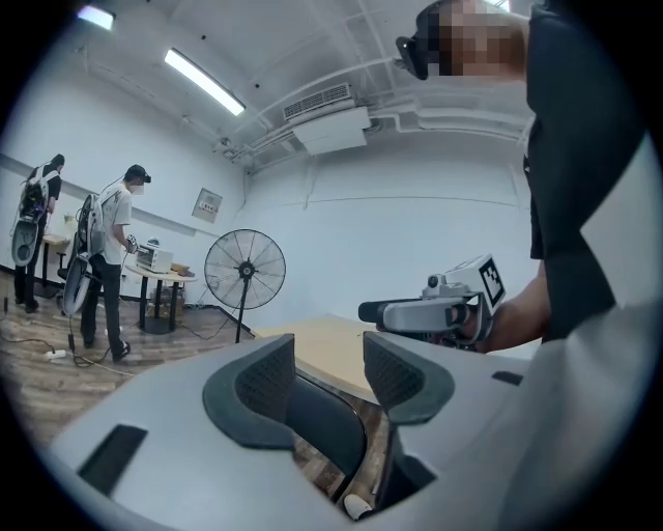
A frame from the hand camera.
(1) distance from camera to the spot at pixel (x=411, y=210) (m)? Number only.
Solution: 1.571
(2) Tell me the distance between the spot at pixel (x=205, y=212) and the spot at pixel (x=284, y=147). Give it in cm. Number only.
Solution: 193.6
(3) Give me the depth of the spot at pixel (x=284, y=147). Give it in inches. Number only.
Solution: 96.0
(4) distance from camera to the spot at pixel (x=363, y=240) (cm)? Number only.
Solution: 176.2
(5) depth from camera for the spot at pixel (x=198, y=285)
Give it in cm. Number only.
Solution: 253.3
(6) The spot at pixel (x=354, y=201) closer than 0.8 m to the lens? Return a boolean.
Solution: false
